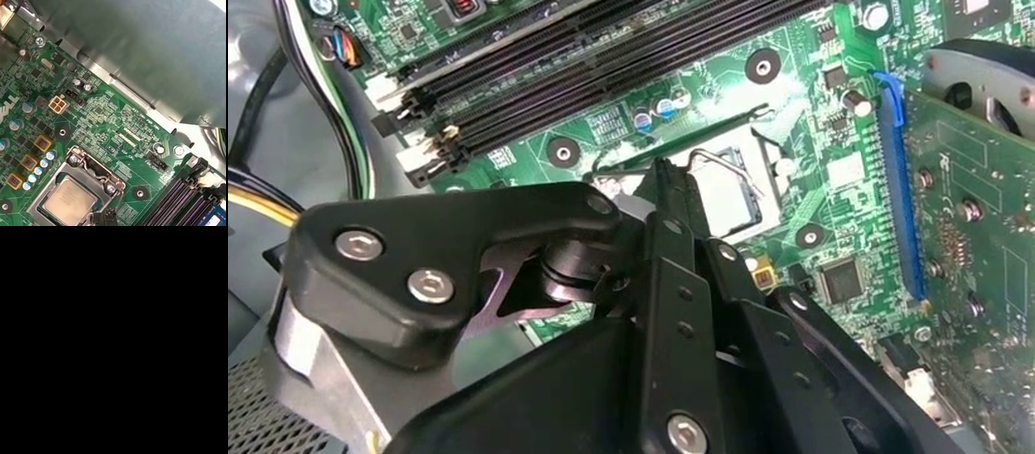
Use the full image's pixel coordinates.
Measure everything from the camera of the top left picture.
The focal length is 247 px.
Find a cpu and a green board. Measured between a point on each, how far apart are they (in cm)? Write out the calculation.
Cpu: pixel (69, 200), depth ~ 18.4 cm
Green board: pixel (95, 123), depth ~ 18.8 cm
Offset across the image ~ 6.1 cm
Depth offset = 18.8 - 18.4 = 0.4 cm
Total distance = sqrt(offset across the image**2 + depth offset**2) = sqrt(6.1**2 + 0.4**2) = 6.1 cm
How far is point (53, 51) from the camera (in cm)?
18.9
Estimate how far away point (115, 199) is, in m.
0.188
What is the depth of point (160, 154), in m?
0.183
